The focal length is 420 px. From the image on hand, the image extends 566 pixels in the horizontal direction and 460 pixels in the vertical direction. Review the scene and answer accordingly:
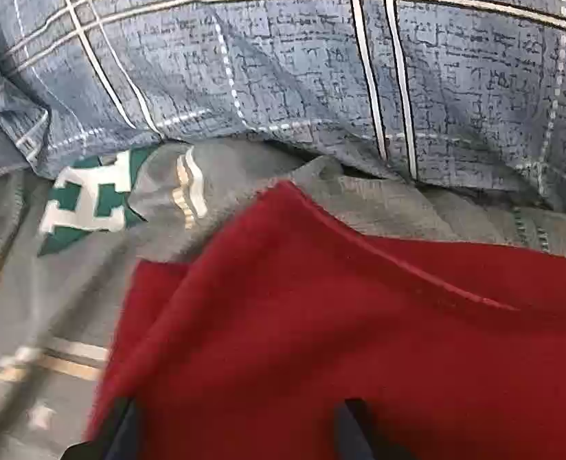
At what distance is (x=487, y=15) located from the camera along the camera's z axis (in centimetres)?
14.1

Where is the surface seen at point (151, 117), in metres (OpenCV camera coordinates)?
(-0.080, -0.072, 0.247)

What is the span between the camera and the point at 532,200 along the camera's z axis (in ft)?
0.634

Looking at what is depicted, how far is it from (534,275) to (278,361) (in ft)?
0.339

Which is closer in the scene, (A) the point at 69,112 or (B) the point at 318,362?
(B) the point at 318,362

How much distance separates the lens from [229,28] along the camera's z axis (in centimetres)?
18.9

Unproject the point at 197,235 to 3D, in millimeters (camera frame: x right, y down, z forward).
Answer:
(-38, 2, 187)

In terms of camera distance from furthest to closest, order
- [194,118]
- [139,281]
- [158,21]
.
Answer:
1. [194,118]
2. [158,21]
3. [139,281]

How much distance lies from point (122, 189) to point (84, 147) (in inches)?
2.50

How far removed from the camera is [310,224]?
13.1cm

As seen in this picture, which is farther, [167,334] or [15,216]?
[15,216]

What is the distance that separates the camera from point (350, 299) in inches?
5.02

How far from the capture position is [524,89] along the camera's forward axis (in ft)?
0.505

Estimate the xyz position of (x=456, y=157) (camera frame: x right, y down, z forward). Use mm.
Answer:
(87, -38, 197)

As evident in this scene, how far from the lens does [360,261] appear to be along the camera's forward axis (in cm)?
13.1

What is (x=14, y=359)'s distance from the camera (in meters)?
0.174

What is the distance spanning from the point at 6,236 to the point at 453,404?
30.0 cm

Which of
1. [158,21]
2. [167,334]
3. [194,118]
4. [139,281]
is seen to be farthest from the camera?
[194,118]

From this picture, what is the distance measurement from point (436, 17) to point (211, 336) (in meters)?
0.152

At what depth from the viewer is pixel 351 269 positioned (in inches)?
5.17

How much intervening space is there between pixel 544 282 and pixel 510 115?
3.00 inches

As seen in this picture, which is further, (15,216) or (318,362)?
(15,216)

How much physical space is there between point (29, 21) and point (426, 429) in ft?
1.047
